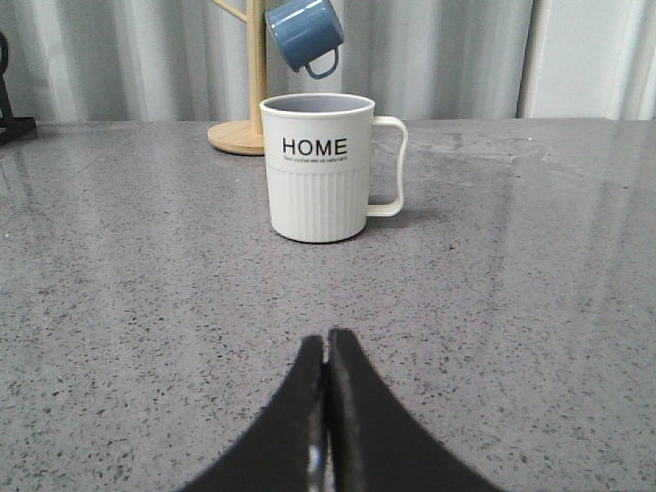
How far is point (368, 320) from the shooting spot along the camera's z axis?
0.932 ft

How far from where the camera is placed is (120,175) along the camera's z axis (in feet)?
1.71

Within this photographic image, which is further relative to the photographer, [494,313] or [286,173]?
[286,173]

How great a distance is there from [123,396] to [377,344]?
124 millimetres

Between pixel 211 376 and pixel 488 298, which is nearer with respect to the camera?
pixel 211 376

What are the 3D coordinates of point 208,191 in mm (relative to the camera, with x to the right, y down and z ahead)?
(-110, -41, 478)

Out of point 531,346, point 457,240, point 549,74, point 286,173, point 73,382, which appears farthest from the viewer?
point 549,74

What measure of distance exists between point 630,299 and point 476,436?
0.16 meters

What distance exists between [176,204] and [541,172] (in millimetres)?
366

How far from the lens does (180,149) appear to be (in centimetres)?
61.3

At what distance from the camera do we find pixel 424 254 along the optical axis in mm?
358

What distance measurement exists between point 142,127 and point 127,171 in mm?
204

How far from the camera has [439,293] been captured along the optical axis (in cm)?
31.0

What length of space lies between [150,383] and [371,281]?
14.6 cm

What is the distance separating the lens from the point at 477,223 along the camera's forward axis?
0.41 metres

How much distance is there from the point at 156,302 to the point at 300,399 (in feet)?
0.78

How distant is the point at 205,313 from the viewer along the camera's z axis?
0.29 meters

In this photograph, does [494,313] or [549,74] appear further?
[549,74]

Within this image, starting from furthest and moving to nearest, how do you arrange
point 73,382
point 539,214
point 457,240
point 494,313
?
point 539,214, point 457,240, point 494,313, point 73,382

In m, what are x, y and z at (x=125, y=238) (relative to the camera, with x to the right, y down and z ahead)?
(-0.151, 0.003, 0.383)

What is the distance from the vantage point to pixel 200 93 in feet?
2.54

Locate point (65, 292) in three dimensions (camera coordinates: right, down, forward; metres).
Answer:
(-0.159, 0.036, 0.312)

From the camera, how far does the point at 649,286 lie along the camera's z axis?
31.7 cm
